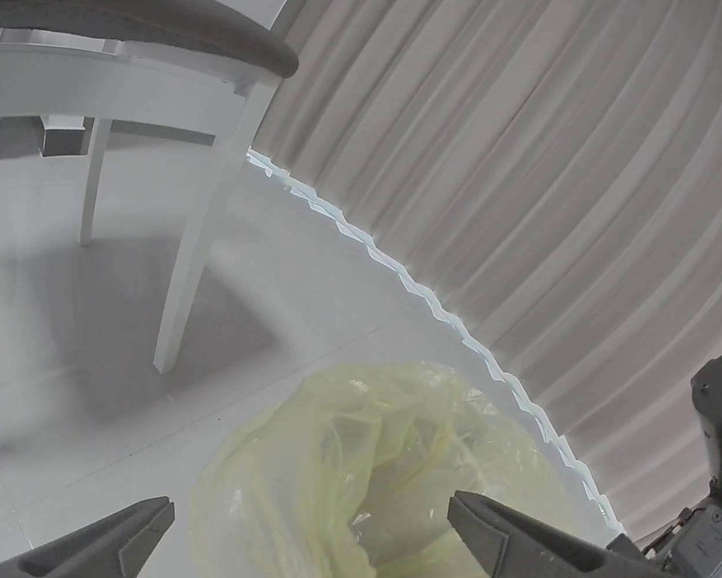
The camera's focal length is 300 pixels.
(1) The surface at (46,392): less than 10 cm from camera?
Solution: no
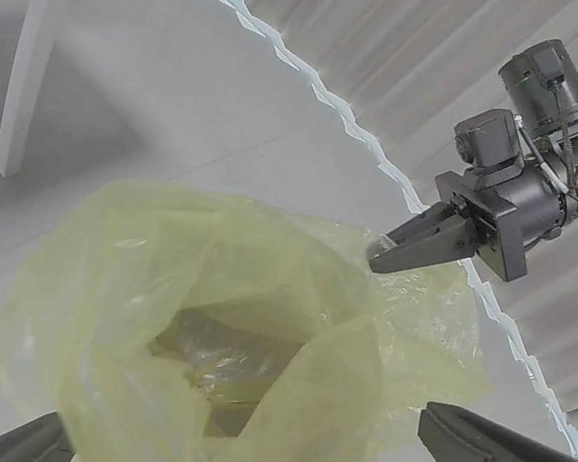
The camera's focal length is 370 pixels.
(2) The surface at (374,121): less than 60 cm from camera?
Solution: no
